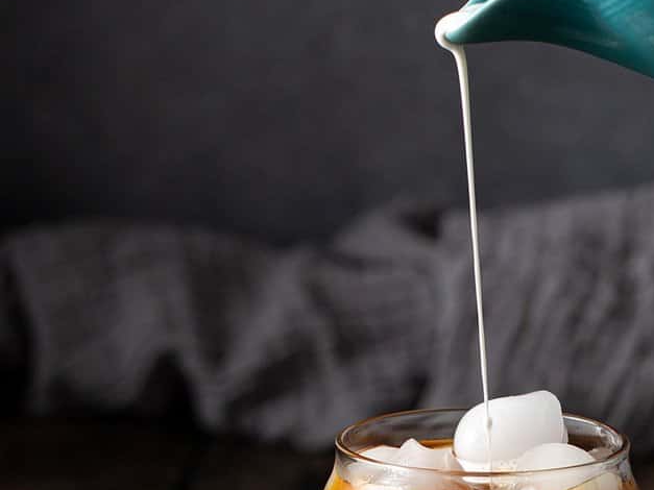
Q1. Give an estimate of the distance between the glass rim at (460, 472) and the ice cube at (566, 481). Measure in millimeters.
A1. about 24 millimeters

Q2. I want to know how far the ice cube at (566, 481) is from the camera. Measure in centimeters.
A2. about 56.8 centimeters

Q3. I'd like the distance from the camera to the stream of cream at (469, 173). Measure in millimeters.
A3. about 602 millimeters

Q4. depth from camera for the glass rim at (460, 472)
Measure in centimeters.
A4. about 56.7 centimeters

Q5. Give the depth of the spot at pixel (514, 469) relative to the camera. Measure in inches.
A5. about 22.5 inches

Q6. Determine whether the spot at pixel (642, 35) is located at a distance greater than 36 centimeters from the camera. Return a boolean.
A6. true

